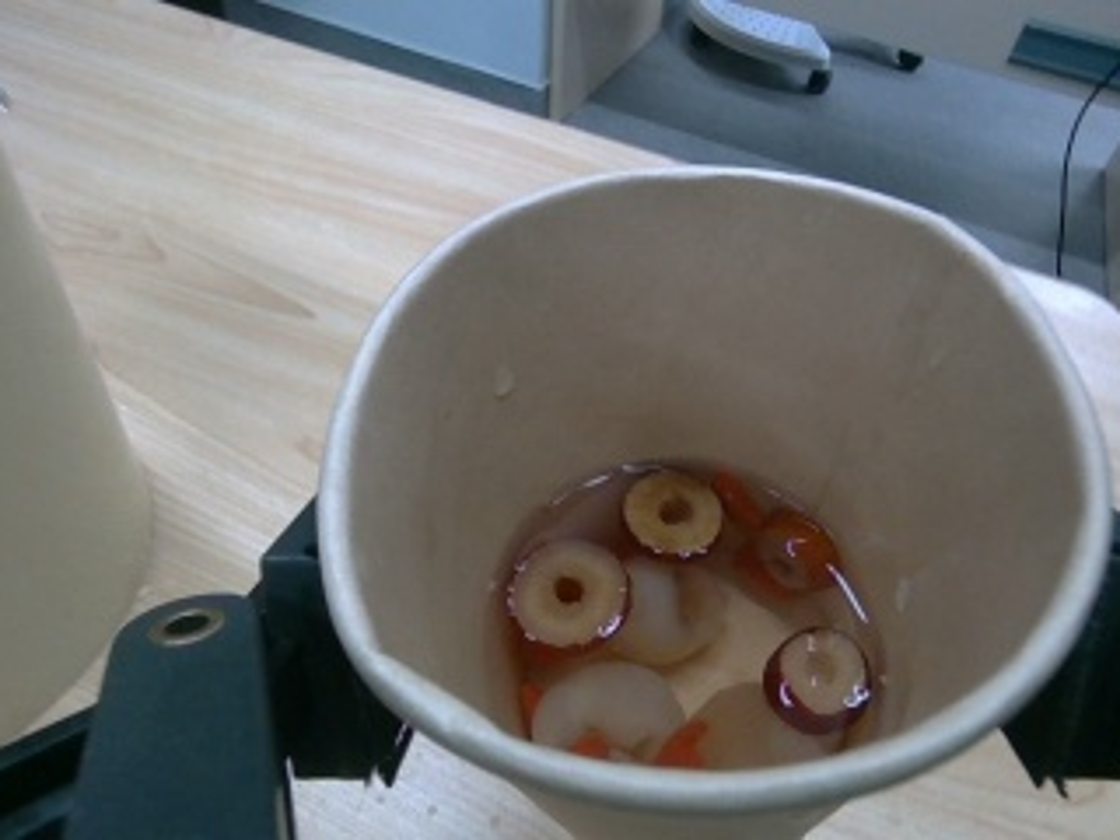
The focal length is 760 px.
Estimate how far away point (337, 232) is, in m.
0.327
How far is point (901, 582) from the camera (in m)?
0.103
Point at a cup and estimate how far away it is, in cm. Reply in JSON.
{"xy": [761, 323], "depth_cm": 11.0}
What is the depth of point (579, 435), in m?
0.127
